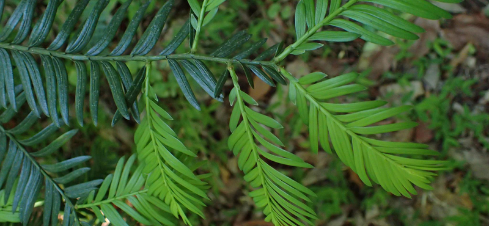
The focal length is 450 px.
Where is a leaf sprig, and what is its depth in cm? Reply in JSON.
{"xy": [355, 133], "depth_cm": 18.0}
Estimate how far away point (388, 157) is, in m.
0.17
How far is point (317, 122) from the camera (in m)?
0.18
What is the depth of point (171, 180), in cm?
21.1
